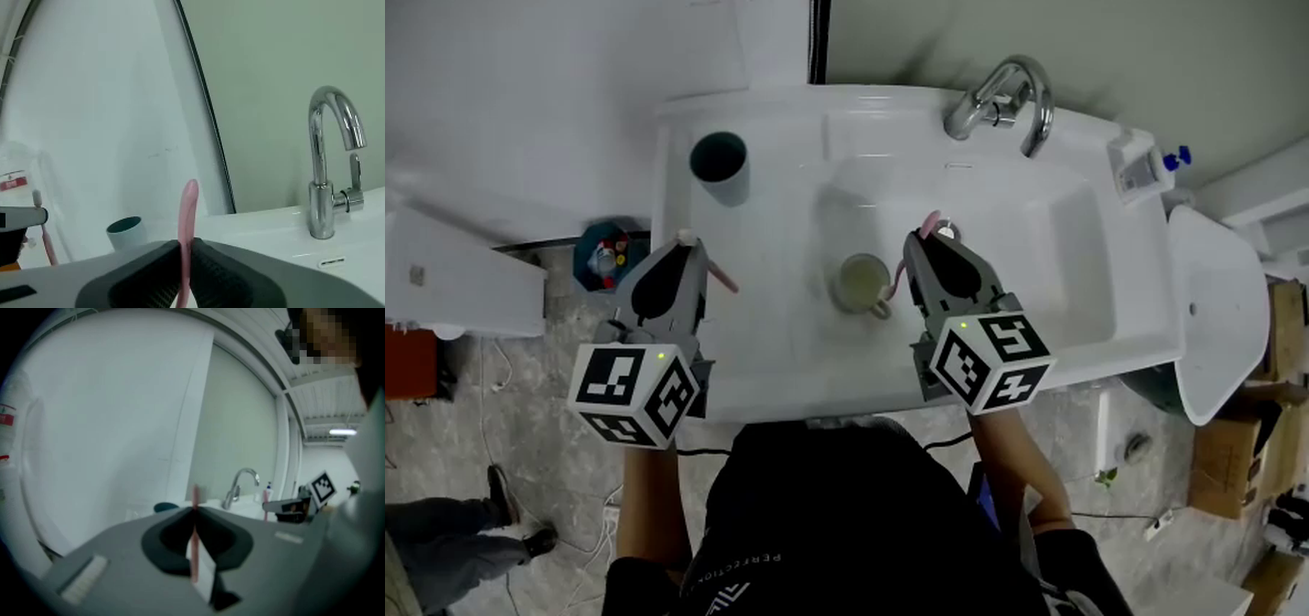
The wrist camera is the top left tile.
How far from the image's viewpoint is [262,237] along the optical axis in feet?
1.044

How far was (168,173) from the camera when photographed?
1.461 ft

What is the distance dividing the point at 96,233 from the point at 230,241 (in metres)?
0.665

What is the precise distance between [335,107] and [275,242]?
0.271 m

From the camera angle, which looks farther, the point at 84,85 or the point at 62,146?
the point at 62,146

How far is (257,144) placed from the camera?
440 millimetres

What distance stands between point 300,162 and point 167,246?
427 mm

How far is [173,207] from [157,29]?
50.6cm

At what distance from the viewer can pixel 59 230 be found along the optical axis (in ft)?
3.057

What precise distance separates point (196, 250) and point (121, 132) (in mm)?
491

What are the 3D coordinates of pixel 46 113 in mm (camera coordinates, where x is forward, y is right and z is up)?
(787, -867, 249)

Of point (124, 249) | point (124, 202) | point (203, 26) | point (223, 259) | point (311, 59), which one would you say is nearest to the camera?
point (223, 259)

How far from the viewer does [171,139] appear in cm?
42.7

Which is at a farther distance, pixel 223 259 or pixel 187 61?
pixel 187 61

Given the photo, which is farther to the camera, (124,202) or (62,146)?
(62,146)

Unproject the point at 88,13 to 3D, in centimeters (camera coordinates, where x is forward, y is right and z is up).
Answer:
(54.1, -45.8, 63.3)

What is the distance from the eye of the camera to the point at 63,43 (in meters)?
0.651

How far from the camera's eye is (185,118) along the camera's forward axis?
41.0 centimetres

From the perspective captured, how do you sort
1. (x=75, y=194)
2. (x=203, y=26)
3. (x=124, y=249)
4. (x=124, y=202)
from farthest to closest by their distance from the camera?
1. (x=75, y=194)
2. (x=124, y=202)
3. (x=203, y=26)
4. (x=124, y=249)

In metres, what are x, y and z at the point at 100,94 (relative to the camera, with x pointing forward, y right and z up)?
(0.535, -0.328, 0.216)

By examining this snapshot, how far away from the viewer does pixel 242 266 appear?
0.229ft

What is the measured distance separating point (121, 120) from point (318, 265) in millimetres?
603

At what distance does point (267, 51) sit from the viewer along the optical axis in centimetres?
39.7
